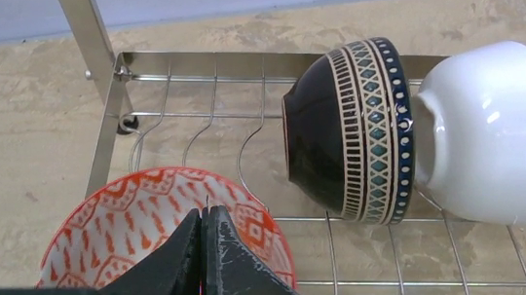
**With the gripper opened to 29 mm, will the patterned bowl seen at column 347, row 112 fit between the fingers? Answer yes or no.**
No

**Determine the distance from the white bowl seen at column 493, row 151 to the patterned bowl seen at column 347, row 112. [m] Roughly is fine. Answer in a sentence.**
As the crow flies, the white bowl seen at column 493, row 151 to the patterned bowl seen at column 347, row 112 is 0.08 m.

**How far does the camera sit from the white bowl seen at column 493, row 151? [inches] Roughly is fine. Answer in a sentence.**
The depth of the white bowl seen at column 493, row 151 is 8 in.

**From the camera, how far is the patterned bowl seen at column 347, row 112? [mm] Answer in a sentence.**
The patterned bowl seen at column 347, row 112 sits 210 mm from the camera.

